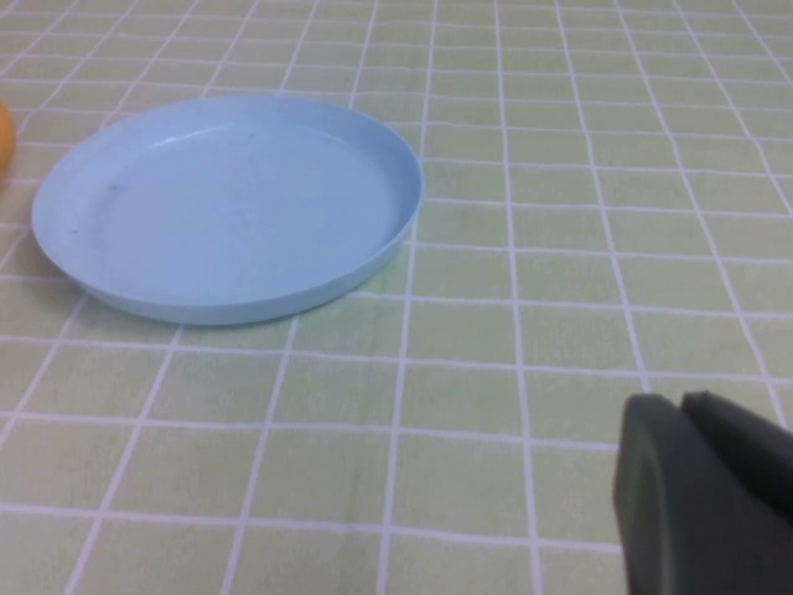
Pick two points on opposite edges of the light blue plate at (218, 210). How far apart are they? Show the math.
True size: about 17.8 cm
Edges: (34, 210), (416, 210)
Size in the image = 416 - 34 = 382 px
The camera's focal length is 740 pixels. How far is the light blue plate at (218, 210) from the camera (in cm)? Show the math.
Depth = focal length * true size / size in the image = 740 * 17.8 / 382 = 34.5 cm
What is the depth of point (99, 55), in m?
0.507
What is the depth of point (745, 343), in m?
0.317
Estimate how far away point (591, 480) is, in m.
0.266
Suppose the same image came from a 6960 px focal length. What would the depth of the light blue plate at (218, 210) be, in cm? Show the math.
Depth = focal length * true size / size in the image = 6960 * 17.8 / 382 = 324.3 cm
